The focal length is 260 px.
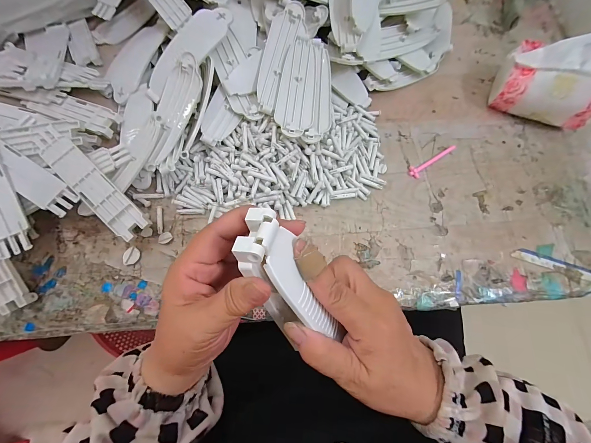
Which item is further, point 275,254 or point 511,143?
point 511,143

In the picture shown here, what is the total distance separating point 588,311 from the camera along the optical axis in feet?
3.800

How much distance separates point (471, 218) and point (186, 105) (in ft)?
1.418

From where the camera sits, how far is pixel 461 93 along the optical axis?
0.449 metres

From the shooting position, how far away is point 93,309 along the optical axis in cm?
33.8

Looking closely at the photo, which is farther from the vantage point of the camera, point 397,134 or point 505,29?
point 505,29

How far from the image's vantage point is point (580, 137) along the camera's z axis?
0.432m

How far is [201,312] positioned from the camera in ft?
0.534

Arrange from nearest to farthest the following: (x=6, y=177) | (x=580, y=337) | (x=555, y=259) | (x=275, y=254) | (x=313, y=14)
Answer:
1. (x=275, y=254)
2. (x=6, y=177)
3. (x=555, y=259)
4. (x=313, y=14)
5. (x=580, y=337)

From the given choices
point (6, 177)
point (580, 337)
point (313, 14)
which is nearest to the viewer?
point (6, 177)

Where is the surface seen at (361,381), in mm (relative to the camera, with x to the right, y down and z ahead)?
(44, 107, 177)

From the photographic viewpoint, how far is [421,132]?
0.422 m

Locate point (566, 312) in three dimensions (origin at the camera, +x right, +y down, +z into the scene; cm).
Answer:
(119.7, 40.1, 116.8)

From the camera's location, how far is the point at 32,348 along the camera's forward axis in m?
0.935

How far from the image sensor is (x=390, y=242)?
367 mm

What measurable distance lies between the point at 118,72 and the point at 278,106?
27.6cm

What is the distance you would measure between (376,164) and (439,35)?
261mm

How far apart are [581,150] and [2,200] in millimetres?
825

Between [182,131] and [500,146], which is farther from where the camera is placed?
[500,146]

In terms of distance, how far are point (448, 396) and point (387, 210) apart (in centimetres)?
23.7

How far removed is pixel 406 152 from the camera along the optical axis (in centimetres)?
41.1

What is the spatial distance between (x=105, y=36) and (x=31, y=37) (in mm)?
128

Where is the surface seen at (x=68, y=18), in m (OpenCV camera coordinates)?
(-0.412, -0.368, 0.480)
